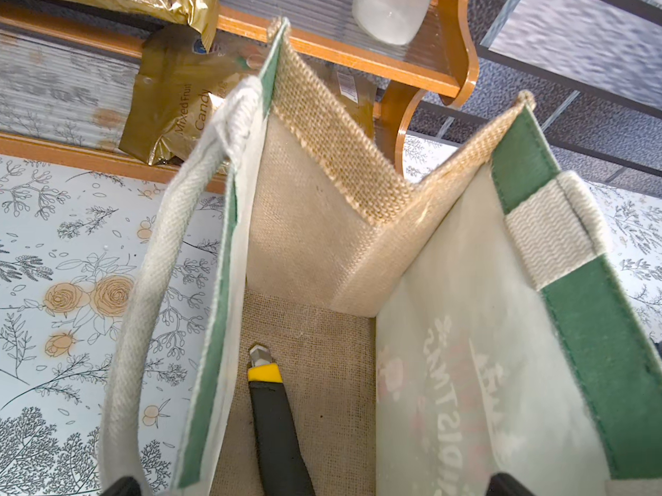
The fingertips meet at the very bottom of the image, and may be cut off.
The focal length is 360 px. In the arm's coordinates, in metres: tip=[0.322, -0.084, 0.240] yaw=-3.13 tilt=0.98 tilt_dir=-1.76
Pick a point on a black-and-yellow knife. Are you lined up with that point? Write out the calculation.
Black-and-yellow knife: pixel (282, 458)
Going straight down, the gripper lands at: (233, 487)
Offset right in the picture ≈ 0.035 m
Offset up in the picture ≈ 0.020 m
Picture right, in the arm's axes = (cos(yaw), sin(yaw)) = (cos(-3.13), sin(-3.13)) = (-1.000, -0.012)
Picture up, in the arm's axes = (-sin(yaw), cos(yaw)) = (0.012, -1.000)
Move = offset right × picture right + offset up × picture up = 0.035 × (-1.000, -0.012) + 0.020 × (0.012, -1.000) = (-0.035, -0.020) m
Target = tip + move = (0.322, -0.084) + (-0.035, -0.020) = (0.287, -0.104) m
Distance to move = √((-0.035)² + (-0.020)²) = 0.040 m
Lined up (within 0.02 m)? 0.040 ≥ 0.02, so no
